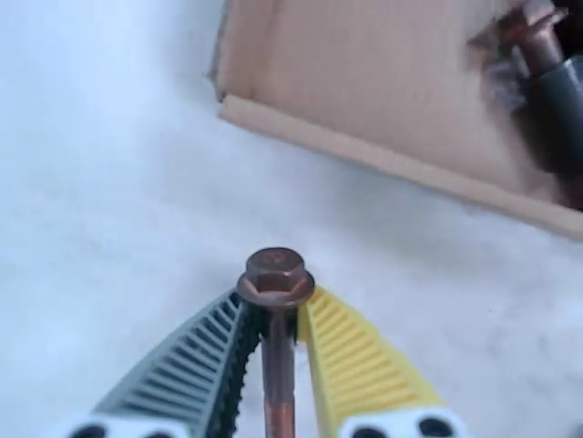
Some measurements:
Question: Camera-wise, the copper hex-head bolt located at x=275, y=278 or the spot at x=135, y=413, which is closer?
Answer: The spot at x=135, y=413

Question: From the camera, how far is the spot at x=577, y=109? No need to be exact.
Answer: 14 cm

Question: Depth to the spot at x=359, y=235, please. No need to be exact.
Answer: 15 cm

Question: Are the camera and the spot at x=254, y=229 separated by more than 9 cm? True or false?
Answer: True

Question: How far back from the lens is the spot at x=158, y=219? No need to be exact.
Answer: 15 cm

